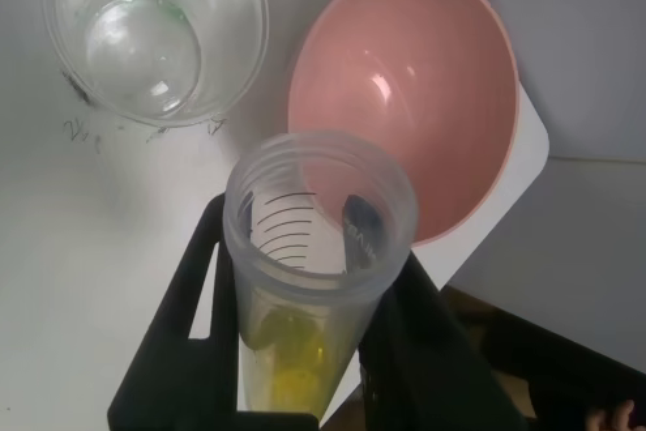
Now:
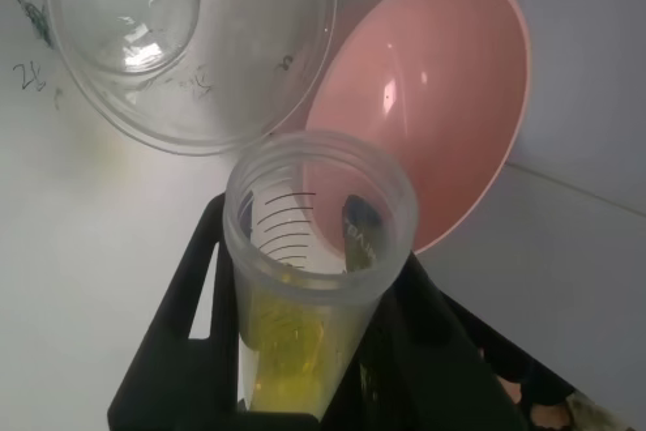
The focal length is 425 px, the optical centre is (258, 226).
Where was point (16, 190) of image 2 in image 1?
[73, 224]
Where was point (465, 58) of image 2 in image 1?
[445, 46]
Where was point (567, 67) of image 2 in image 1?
[565, 37]
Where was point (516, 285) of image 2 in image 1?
[622, 294]
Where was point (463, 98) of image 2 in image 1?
[458, 83]
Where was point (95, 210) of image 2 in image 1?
[139, 237]
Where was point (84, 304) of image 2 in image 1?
[140, 329]
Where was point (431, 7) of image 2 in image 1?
[394, 8]
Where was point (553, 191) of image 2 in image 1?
[611, 169]
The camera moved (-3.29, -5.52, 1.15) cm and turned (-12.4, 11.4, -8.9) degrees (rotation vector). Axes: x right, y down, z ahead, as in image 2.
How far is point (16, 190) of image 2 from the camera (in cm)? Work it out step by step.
In image 1: (73, 224)
Lens distortion: small
With the camera's turn undone = (73, 224) rotated by (12.4, -11.4, 8.9) degrees = (-37, 84)
Disparity in y = 84 − 190 = -106 px
Pixels from centre = 84 − 226 = -142 px
Depth = (focal length × move down − pixels from centre × move ahead) ÷ disparity = (425 × (-5.52) − (-142) × 1.15) ÷ (-106) = (-2346 − (-163.3)) ÷ (-106) = -2182.7 ÷ (-106) = 20.6 cm
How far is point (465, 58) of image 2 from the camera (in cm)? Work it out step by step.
In image 1: (445, 46)
Lens distortion: small
With the camera's turn undone = (445, 46) rotated by (12.4, -11.4, 8.9) degrees = (399, -28)
Disparity in y = -28 − 58 = -86 px
Pixels from centre = -28 − 226 = -254 px
Depth = (focal length × move down − pixels from centre × move ahead) ÷ disparity = (425 × (-5.52) − (-254) × 1.15) ÷ (-86) = (-2346 − (-292.1)) ÷ (-86) = -2053.9 ÷ (-86) = 23.9 cm
